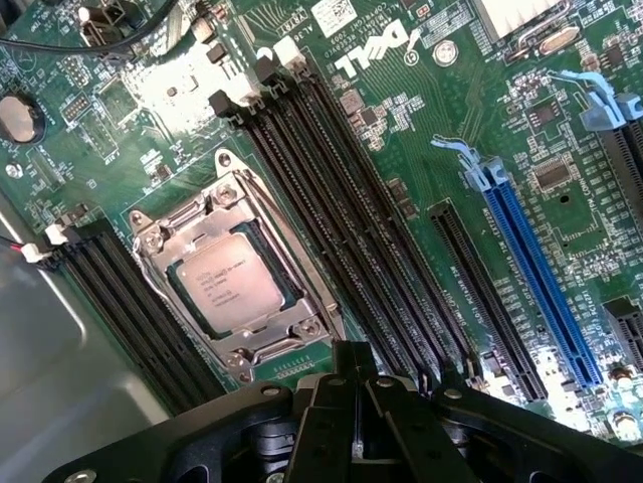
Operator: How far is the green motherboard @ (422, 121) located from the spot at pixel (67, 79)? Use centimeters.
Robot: 15.5 cm
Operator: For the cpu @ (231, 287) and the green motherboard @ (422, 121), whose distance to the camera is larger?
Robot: the cpu
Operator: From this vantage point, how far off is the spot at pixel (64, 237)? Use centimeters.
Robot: 18.1 cm
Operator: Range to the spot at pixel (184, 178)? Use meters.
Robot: 0.175 m
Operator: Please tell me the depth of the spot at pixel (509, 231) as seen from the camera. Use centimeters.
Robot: 14.0 cm
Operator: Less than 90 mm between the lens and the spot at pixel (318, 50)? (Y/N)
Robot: N
